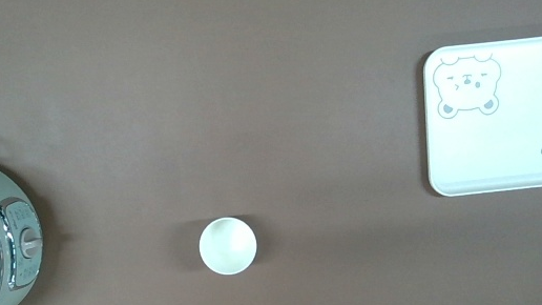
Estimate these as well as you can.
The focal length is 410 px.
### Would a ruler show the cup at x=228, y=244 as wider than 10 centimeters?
no

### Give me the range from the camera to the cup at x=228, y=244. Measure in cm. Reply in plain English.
Looks like 55.6 centimeters.

